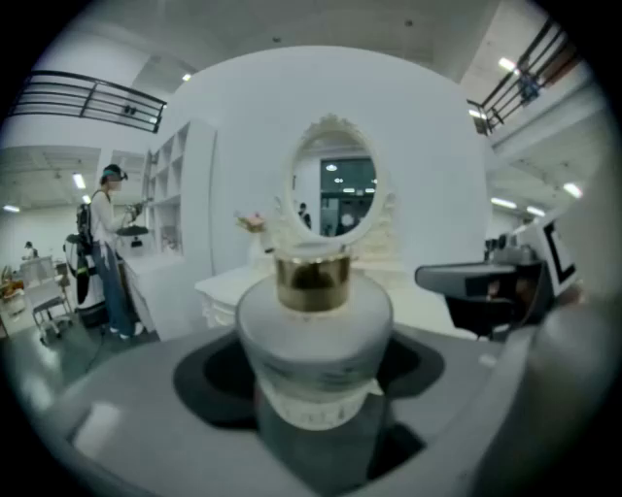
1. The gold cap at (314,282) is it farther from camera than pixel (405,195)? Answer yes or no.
No
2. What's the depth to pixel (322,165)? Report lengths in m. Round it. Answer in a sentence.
The range from the camera to pixel (322,165) is 0.72 m.
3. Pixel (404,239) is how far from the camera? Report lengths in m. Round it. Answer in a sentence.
The estimated depth of pixel (404,239) from the camera is 0.61 m.
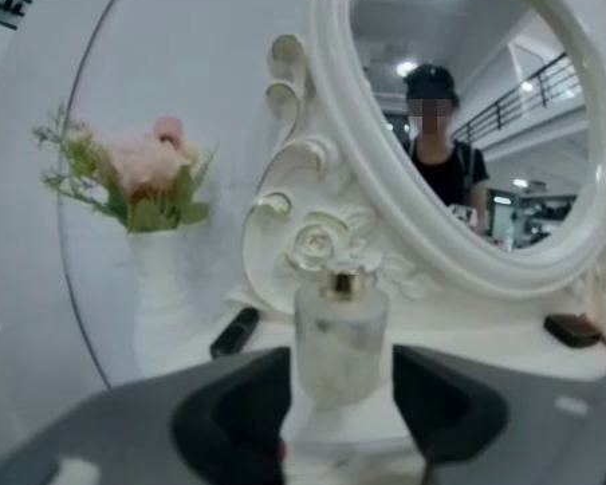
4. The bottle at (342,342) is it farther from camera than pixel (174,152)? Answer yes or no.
No
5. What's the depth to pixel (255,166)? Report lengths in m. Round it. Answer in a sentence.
The range from the camera to pixel (255,166) is 0.23 m.
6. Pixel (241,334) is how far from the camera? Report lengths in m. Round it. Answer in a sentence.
The estimated depth of pixel (241,334) from the camera is 0.19 m.
